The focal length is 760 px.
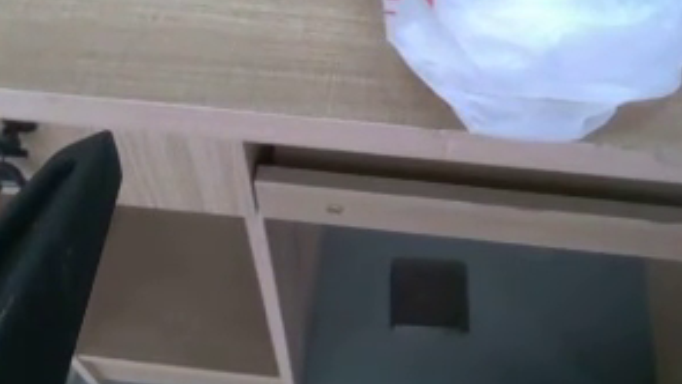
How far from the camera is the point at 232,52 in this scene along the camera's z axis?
0.44 meters

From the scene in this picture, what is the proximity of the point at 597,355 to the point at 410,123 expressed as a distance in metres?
0.78

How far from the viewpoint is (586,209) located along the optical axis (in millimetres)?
491

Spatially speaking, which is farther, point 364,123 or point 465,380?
point 465,380

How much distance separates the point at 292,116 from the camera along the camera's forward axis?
16.30 inches

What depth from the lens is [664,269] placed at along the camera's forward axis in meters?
1.05

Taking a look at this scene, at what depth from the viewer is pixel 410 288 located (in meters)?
1.12

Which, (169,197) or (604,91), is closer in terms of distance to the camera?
(604,91)

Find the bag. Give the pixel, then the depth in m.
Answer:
[528,10], 0.344 m

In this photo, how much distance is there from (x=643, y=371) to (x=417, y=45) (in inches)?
32.76

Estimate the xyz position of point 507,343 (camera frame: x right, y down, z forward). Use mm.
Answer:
(234, 214, 1075)

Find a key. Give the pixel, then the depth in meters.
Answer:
[8,160], 0.490 meters

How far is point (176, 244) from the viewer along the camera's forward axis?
1.01 meters

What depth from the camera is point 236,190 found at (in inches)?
20.32

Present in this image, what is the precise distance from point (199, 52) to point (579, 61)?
0.684 feet

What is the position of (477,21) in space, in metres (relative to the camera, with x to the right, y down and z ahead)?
(0.063, -0.078, 0.351)

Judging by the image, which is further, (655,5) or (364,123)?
(364,123)

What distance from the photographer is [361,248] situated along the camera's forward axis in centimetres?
116.4

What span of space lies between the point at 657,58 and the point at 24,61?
1.125ft
